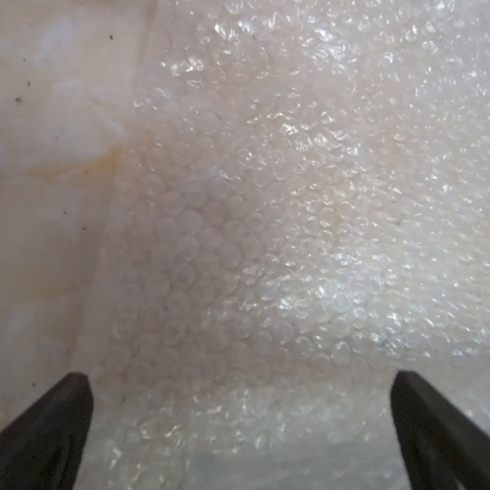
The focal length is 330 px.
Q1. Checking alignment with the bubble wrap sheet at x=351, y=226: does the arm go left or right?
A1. Right

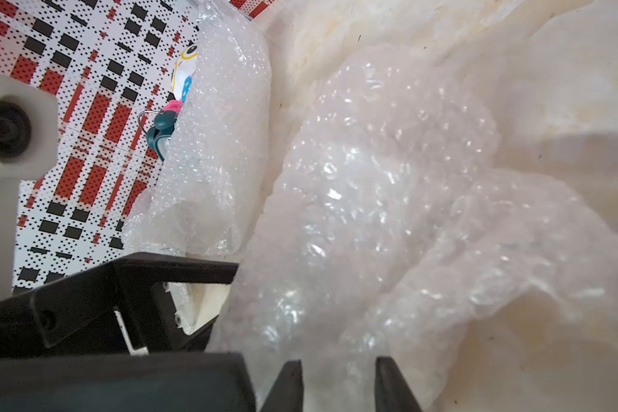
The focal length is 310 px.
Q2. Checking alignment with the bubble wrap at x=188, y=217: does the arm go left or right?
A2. Left

